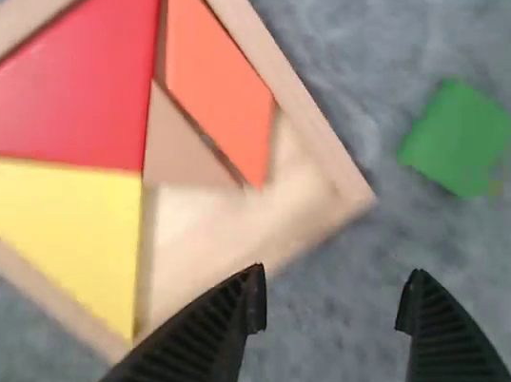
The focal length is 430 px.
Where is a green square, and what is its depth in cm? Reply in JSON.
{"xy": [454, 144], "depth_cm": 16.3}
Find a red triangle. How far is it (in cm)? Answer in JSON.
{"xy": [67, 99], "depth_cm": 13.2}
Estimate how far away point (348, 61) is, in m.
0.154
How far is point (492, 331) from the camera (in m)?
0.214
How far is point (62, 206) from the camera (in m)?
0.143
